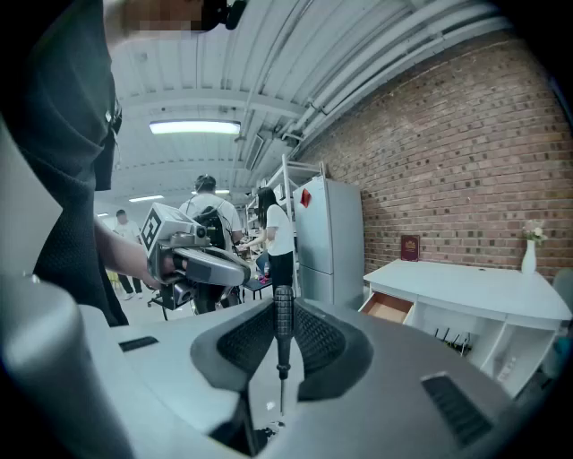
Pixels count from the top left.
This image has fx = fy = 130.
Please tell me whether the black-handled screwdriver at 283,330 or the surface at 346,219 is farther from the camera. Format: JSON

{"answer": "surface at 346,219"}

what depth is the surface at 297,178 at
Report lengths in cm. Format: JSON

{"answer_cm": 181.2}

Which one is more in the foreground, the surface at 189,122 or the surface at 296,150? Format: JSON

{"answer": "surface at 189,122"}

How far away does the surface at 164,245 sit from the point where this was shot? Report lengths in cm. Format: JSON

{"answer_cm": 15.5}

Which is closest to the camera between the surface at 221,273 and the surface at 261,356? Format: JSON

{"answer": "surface at 261,356"}

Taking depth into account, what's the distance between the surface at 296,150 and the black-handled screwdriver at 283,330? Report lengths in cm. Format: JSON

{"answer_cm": 257.5}

